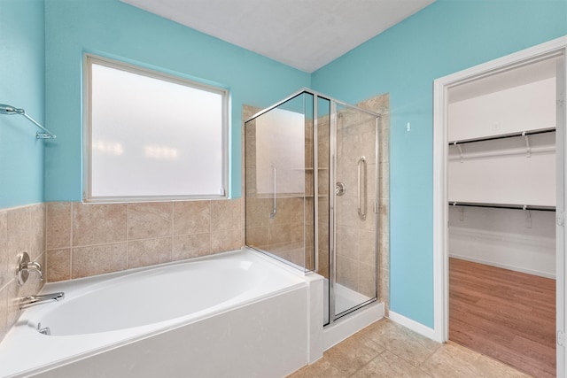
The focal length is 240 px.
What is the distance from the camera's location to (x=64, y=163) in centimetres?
165

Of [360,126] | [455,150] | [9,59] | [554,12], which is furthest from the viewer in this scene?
[455,150]

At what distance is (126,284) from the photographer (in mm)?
1686

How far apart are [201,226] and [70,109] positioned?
1277mm

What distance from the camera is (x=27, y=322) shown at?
1.15 metres

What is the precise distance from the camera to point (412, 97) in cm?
197

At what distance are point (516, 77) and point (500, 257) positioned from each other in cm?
238

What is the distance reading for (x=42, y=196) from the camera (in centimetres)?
157

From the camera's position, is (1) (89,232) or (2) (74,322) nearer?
(2) (74,322)

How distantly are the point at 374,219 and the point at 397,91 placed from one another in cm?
117

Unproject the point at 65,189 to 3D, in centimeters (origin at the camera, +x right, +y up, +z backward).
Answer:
(-153, 0, -165)

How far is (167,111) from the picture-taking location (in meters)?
2.12

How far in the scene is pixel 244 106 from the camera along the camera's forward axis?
243 cm

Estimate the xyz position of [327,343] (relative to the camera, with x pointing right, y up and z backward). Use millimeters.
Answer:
(324, -1138, -1737)

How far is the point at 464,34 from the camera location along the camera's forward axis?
5.50 feet

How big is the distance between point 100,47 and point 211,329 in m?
2.12

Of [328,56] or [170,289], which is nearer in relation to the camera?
[170,289]

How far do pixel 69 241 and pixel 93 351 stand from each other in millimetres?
1047

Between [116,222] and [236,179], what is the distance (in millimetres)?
1053

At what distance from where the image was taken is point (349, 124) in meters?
2.16

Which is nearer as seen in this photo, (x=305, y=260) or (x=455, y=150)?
(x=305, y=260)

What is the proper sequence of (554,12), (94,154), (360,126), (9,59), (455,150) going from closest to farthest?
(9,59)
(554,12)
(94,154)
(360,126)
(455,150)

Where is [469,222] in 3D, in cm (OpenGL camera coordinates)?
(289, -52, -366)
